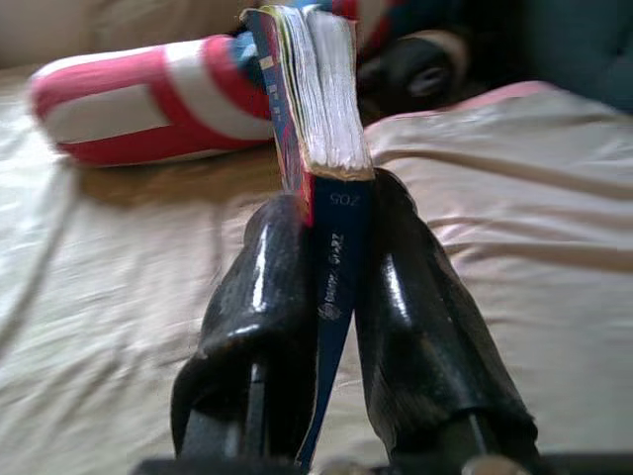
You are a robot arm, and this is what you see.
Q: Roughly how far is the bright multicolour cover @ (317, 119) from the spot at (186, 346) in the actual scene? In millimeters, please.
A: Approximately 483mm
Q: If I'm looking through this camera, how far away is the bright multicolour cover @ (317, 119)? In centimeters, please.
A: Approximately 7.7cm
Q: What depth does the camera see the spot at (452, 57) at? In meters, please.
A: Approximately 0.763m
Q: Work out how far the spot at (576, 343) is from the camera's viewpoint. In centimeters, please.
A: Approximately 34.9cm
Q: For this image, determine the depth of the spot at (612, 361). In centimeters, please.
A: Approximately 33.1cm
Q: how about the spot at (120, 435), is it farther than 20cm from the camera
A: Yes
